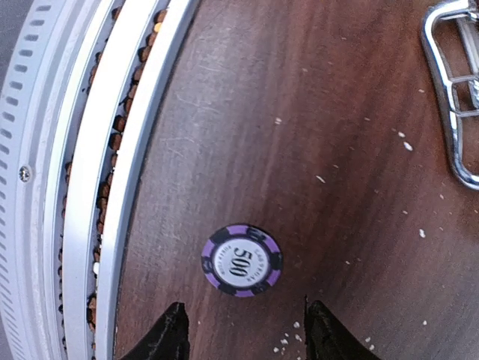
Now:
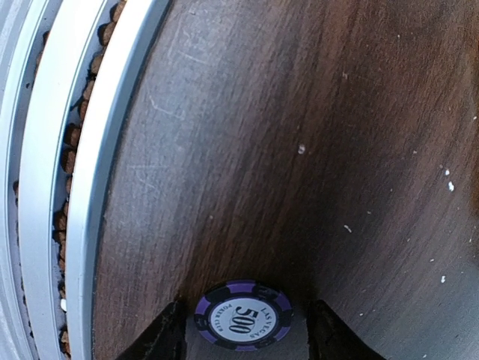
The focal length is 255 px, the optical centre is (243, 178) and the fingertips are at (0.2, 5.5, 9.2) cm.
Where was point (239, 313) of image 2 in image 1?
[237, 255]
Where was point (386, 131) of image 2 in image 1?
[340, 104]
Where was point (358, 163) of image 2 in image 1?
[321, 128]
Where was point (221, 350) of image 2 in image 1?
[224, 297]
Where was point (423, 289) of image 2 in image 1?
[403, 242]
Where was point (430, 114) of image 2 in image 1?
[376, 90]
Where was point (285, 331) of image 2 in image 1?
[276, 275]
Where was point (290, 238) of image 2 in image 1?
[277, 187]
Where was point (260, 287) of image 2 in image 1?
[252, 229]
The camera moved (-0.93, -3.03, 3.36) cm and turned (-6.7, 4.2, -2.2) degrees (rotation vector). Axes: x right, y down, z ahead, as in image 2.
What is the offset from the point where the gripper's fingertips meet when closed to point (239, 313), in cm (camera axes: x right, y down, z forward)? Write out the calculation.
Match in image 1: (237, 255)
Lens distortion: too large to triangulate
Depth ≈ 9.0 cm
Right of the camera ≈ -0.1 cm
Down from the camera ≈ 5.3 cm
From the fingertips = (right, down, depth) − fingertips = (-0.1, 5.3, 9.0) − (0.2, 5.5, 9.2) = (-0.3, -0.2, -0.2) cm
Between the fingers? yes
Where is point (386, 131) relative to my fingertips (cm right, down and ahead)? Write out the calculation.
Match in image 1: (340, 104)
Lens distortion: too large to triangulate
Depth ≈ 7.7 cm
Right of the camera ≈ 4.9 cm
Down from the camera ≈ -1.6 cm
From the fingertips = (right, down, depth) − fingertips = (4.9, -1.6, 7.7) − (0.2, 5.5, 9.2) = (4.7, -7.1, -1.5) cm
Between the fingers? no
